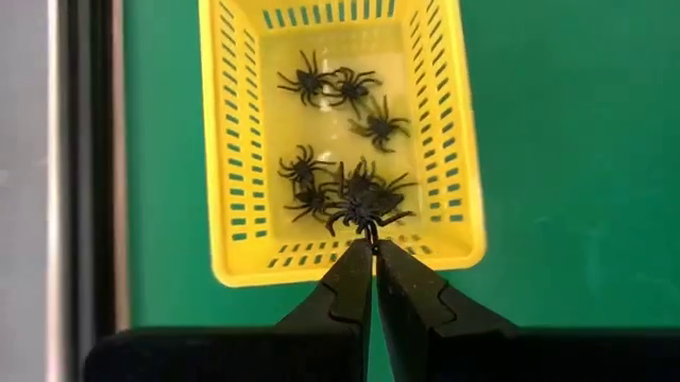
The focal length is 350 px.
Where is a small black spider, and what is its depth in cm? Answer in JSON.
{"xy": [315, 200], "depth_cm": 19.4}
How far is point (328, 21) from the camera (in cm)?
20.0
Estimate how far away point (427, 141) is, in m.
0.182
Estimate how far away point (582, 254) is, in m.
0.192
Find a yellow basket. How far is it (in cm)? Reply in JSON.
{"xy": [395, 37], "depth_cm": 20.1}
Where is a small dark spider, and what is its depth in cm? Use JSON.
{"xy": [384, 125], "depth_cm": 19.7}
